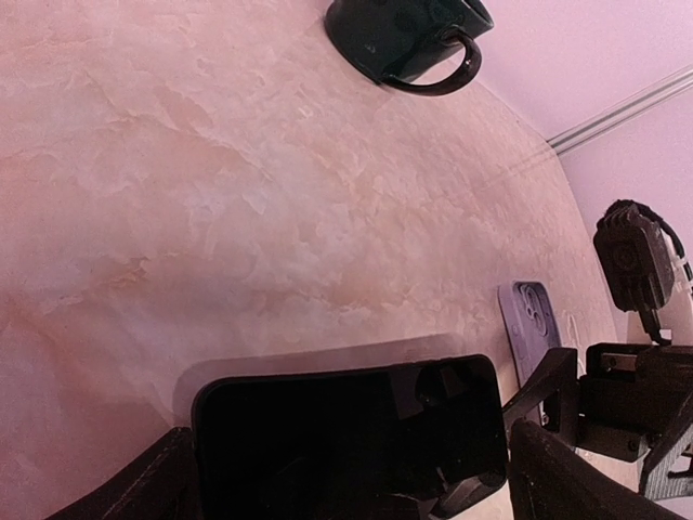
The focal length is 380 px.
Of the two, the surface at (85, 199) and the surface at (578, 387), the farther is the surface at (578, 387).
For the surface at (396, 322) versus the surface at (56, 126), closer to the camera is the surface at (56, 126).
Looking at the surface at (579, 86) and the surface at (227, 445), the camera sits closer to the surface at (227, 445).
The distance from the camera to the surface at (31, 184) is 8.8 cm.
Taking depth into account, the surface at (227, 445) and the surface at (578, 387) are 21.2 cm apart.
